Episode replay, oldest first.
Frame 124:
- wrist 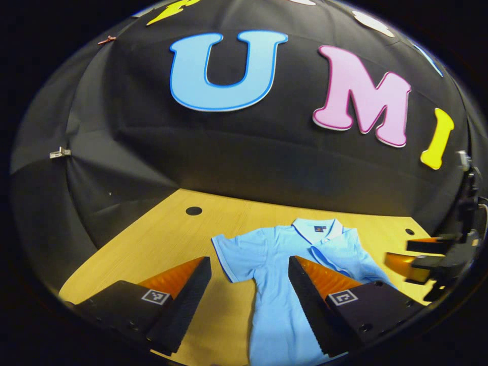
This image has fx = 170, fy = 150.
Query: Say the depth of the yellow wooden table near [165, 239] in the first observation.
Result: Approximately 14.1 inches.
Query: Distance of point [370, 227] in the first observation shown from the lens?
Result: Approximately 16.2 inches.
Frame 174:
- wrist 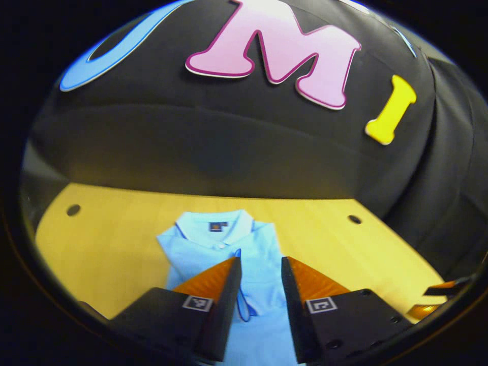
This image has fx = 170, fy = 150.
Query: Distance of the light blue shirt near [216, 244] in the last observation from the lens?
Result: Approximately 10.8 inches.
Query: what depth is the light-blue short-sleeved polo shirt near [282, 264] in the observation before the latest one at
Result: Approximately 11.9 inches.
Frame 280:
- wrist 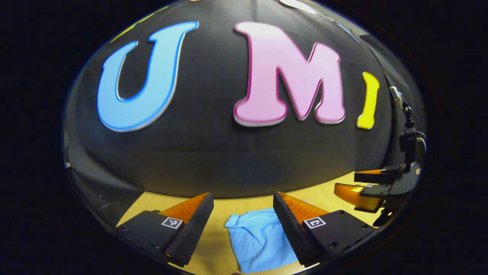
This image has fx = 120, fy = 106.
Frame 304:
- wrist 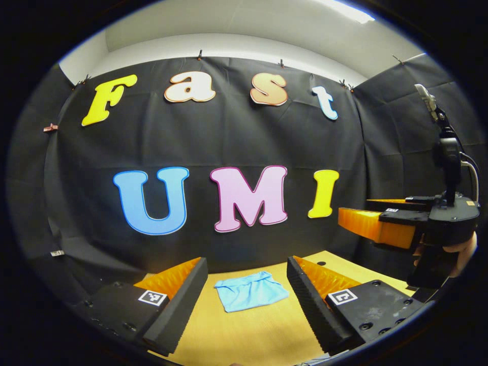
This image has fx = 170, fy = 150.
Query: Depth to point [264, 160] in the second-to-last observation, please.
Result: Approximately 11.4 inches.
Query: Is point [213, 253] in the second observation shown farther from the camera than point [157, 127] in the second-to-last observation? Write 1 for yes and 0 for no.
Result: 1
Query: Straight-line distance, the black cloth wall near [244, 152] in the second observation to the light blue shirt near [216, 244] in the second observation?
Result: Approximately 8.3 inches.
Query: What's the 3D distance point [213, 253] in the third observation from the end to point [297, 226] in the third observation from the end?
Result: Approximately 8.1 inches.
